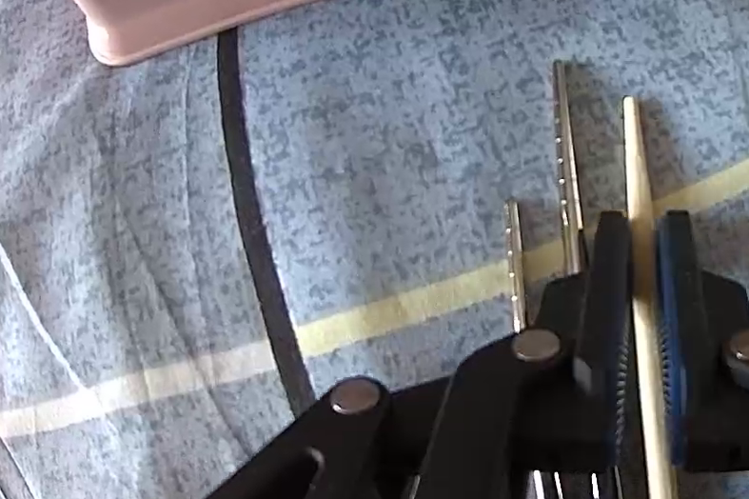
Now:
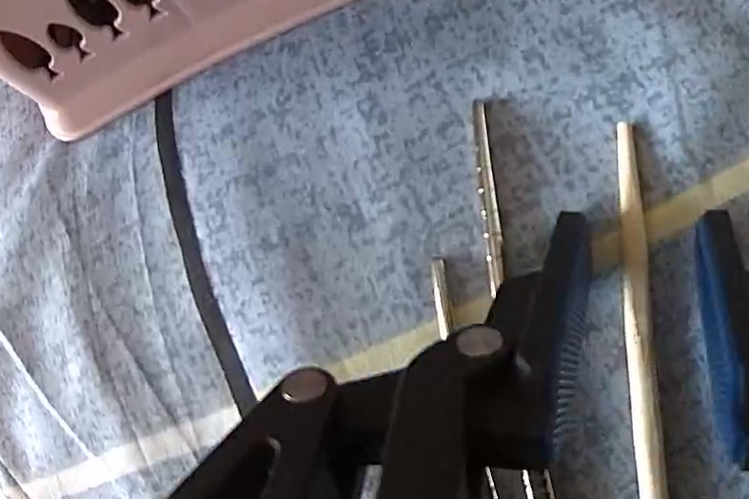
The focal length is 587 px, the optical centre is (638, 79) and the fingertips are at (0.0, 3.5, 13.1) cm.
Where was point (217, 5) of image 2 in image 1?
out of view
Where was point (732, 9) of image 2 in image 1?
out of view
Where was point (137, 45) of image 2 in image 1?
out of view
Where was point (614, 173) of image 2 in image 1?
[684, 136]
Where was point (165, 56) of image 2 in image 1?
out of view
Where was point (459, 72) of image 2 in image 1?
[541, 36]
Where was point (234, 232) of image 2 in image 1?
[295, 161]
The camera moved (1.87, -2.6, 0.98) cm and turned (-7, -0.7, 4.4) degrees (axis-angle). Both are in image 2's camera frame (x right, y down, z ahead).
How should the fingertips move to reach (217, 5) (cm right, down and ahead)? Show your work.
In image 1: out of view, so can't triangulate
Depth by eye ≈ 12.3 cm
Right of the camera ≈ -11.0 cm
Down from the camera ≈ -1.9 cm
Offset = (right, down, depth) - fingertips = (-11.0, -1.9, 12.3) - (0.0, 3.5, 13.1) = (-11.0, -5.4, -0.8) cm
Between the fingers? no
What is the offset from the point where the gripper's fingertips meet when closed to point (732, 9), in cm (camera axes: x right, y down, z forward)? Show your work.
In image 1: out of view, so can't triangulate
Depth by eye ≈ 15.7 cm
Right of the camera = (x - centre x) × depth / focal length = (732 - 638) × 15.7 / 587 = 2.5 cm
Down from the camera = (y - centre y) × depth / focal length = (9 - 79) × 15.7 / 587 = -1.9 cm
Offset = (right, down, depth) - fingertips = (2.5, -1.9, 15.7) - (0.0, 3.5, 13.1) = (2.5, -5.4, 2.6) cm
Between the fingers? no
